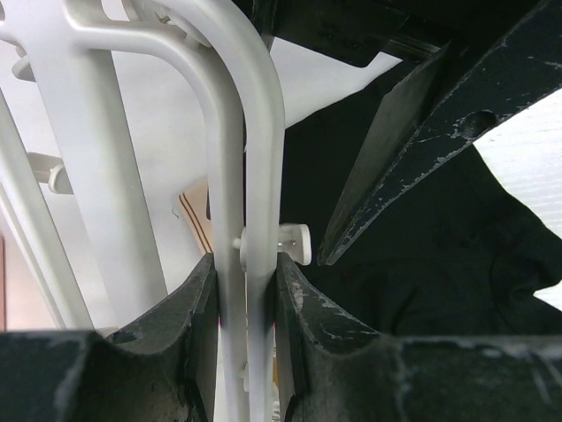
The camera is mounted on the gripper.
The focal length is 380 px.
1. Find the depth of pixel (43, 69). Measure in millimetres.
102 millimetres.
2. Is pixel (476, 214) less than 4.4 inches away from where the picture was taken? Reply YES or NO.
NO.
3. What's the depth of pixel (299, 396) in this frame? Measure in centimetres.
7.5 centimetres.
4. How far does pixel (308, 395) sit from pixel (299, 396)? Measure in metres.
0.011 metres.
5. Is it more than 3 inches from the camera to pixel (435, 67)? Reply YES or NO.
YES.
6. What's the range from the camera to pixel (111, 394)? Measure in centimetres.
4.0 centimetres.
